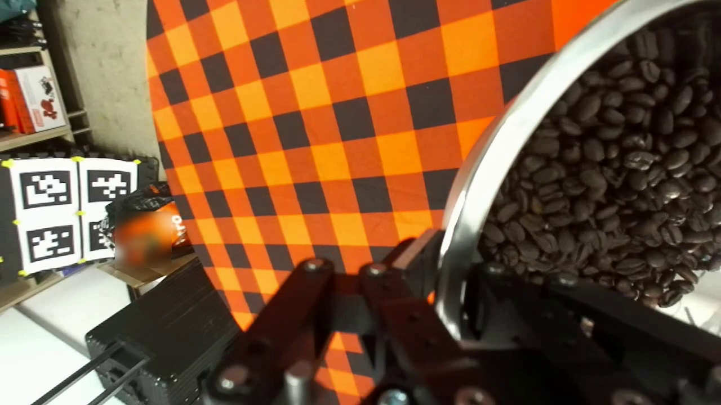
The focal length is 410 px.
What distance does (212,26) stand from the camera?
45.2cm

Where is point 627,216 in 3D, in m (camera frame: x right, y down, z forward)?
(0.113, 0.006, 0.176)

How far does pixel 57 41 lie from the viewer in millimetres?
1838

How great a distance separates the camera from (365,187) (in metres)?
0.439

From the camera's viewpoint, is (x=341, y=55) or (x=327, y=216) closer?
(x=341, y=55)

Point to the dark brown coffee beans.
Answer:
(626, 169)

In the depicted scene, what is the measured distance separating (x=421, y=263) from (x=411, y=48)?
0.267 m

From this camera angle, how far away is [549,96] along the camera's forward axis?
0.390 ft

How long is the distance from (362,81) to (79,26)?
6.187ft

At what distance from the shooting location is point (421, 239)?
0.507ft

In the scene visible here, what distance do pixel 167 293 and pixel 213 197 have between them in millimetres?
1151

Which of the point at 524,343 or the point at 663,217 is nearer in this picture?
the point at 524,343

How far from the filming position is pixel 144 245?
1687 mm

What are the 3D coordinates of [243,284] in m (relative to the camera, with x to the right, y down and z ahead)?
(-0.180, 0.125, 0.631)

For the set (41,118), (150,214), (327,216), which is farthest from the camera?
(41,118)

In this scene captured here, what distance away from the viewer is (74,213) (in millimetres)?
1671

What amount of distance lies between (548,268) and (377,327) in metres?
0.105

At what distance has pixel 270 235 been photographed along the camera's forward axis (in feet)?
1.807
